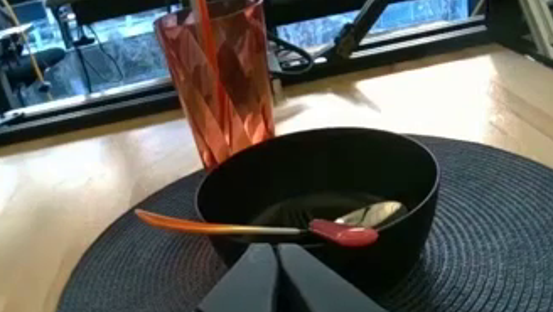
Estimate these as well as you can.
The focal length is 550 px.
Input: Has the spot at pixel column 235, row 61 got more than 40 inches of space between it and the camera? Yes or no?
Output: no
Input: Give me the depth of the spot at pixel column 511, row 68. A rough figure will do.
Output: about 26 inches
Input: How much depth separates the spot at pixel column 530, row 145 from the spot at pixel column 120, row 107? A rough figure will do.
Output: about 10 inches
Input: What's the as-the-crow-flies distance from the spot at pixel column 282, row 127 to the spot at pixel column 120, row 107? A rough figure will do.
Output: about 10 inches
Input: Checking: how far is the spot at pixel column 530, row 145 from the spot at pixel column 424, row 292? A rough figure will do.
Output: about 9 inches
